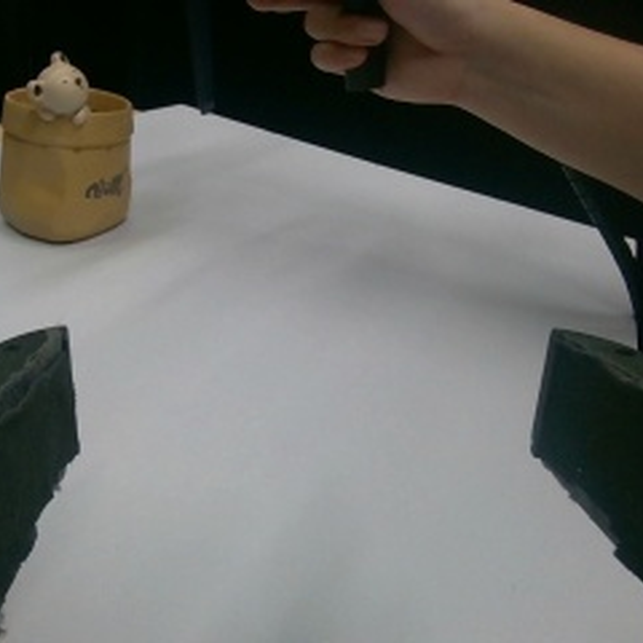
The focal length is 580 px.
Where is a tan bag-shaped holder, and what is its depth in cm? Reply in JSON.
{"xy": [68, 162], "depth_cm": 33.2}
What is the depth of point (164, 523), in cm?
20.2
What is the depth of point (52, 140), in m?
0.324
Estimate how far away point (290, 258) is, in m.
0.393
